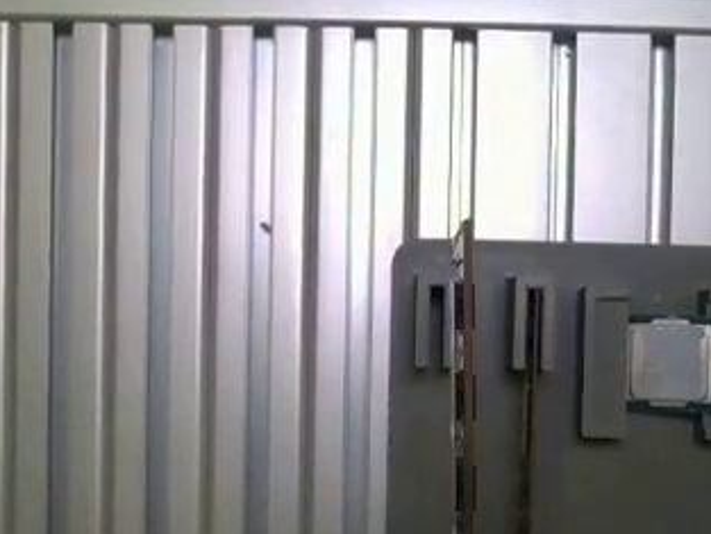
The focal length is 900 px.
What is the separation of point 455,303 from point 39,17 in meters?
0.200

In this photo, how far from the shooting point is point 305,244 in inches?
14.09

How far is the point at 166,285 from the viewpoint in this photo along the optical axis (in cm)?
36.0

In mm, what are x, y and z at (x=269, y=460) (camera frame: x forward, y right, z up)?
(352, -34, -77)

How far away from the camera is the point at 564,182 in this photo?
35.7 cm

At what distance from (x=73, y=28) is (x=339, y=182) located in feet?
0.398

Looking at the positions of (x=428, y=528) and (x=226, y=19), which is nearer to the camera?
(x=428, y=528)

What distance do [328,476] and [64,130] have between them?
0.172m

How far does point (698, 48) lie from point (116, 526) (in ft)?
0.976

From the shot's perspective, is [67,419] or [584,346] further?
[67,419]

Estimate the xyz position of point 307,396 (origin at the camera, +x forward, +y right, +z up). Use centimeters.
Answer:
(35.3, -1.9, -5.1)

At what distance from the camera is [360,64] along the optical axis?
1.200 feet

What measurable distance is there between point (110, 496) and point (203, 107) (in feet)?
0.518

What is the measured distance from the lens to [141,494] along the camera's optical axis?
352 mm

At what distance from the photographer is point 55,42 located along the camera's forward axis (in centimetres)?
37.3

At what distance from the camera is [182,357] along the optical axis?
356 millimetres

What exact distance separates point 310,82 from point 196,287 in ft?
0.302

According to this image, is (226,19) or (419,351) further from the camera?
(226,19)

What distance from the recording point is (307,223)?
359 millimetres

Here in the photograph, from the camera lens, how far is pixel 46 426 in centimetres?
35.6

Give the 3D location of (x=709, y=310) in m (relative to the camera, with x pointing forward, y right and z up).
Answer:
(0.333, 0.134, -0.016)
